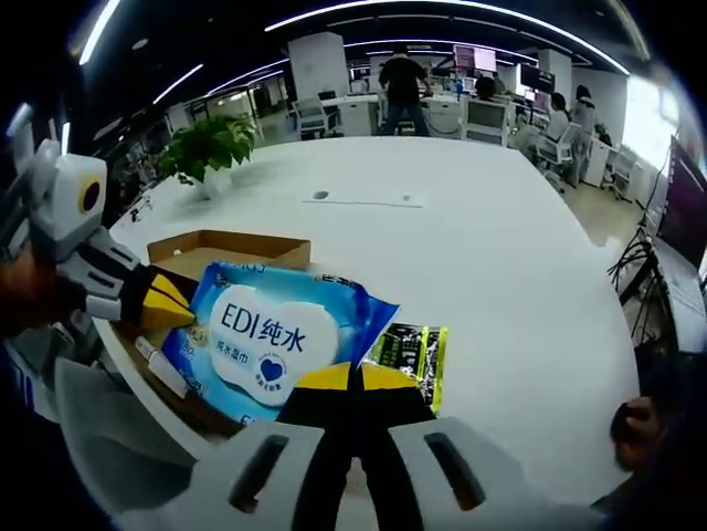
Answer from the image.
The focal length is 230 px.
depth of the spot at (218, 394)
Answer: Roughly 12.8 centimeters from the viewpoint.
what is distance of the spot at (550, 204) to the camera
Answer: Around 45.1 centimeters.
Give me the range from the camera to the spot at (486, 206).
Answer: Depth: 46.2 centimeters.
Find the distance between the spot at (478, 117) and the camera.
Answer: Close to 173.3 centimeters.
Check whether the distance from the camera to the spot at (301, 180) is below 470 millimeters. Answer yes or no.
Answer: No
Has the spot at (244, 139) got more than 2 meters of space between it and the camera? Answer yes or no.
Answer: No
